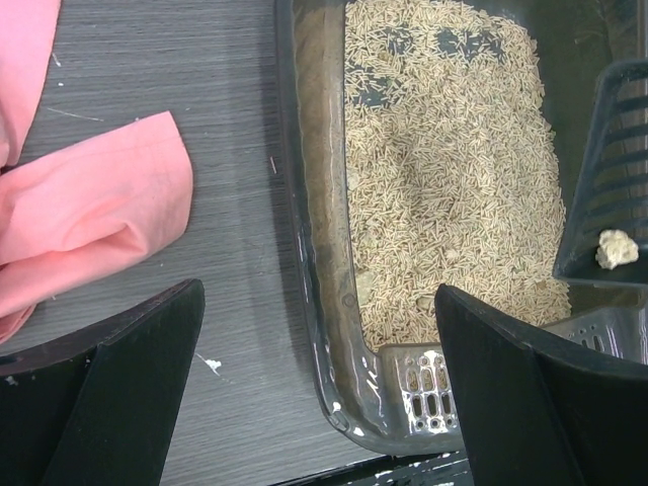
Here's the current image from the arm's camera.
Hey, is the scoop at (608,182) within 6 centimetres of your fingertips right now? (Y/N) N
